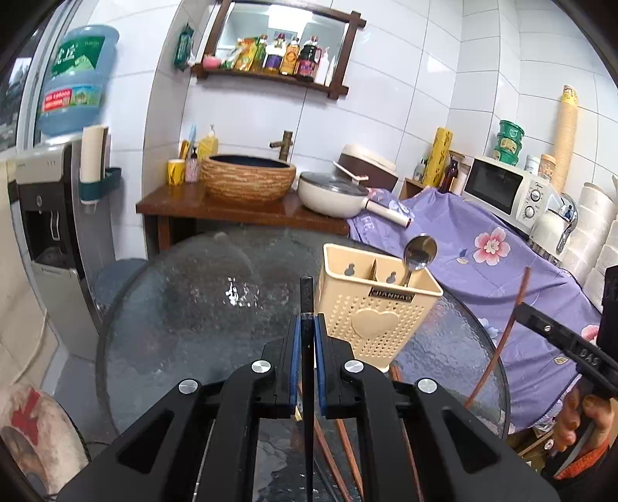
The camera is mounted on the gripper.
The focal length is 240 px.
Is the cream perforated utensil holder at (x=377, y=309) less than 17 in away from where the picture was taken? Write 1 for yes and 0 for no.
1
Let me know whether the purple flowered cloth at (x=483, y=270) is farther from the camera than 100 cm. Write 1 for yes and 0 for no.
0
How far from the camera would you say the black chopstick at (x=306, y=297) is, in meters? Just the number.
0.121
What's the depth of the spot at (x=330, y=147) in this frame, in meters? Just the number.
1.148
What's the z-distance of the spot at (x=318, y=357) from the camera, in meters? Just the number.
0.087
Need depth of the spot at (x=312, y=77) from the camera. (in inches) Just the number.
33.6
